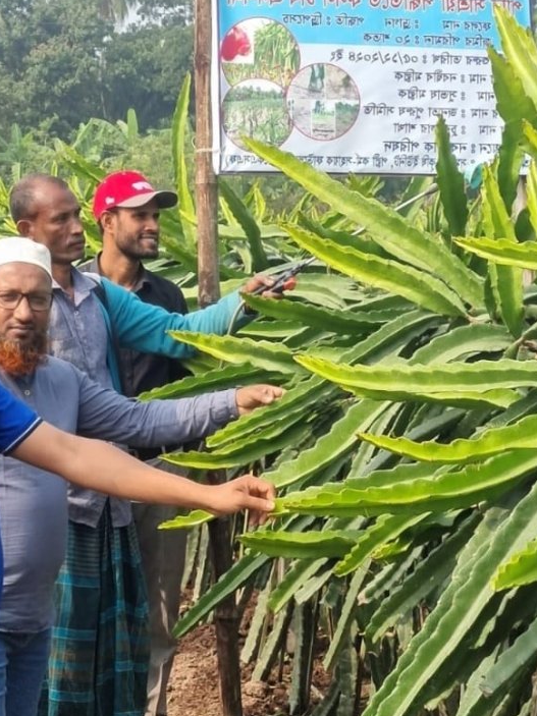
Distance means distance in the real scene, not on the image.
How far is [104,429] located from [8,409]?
30.6 inches

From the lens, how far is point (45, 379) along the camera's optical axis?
3.72m

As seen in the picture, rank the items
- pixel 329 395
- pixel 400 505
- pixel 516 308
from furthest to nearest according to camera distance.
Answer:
pixel 329 395, pixel 516 308, pixel 400 505

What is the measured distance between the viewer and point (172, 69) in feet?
196

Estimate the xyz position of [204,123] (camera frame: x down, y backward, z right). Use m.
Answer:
(-0.79, -5.02, -0.22)

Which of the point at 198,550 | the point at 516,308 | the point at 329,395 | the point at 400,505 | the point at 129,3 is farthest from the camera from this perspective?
the point at 129,3

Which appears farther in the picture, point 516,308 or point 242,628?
point 242,628

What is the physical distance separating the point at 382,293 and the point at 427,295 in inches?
31.5

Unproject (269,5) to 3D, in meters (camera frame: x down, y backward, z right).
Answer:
(-1.19, -5.01, 0.00)

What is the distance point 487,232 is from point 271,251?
8.31 ft

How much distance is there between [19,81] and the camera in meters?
58.6

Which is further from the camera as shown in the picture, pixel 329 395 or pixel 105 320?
pixel 105 320

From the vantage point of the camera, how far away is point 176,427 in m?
3.90

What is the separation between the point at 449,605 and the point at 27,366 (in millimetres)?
1395

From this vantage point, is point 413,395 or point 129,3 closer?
point 413,395

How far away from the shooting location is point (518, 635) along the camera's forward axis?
285 cm

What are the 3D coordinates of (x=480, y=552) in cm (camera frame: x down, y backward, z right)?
(34, -264, 37)

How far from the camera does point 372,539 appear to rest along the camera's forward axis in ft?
8.31

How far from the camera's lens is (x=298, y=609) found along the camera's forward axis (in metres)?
4.53

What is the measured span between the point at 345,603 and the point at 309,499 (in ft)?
4.20

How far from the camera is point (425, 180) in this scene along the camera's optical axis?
17.3 ft

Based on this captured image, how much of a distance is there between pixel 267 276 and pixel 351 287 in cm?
25

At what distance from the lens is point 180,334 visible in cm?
368
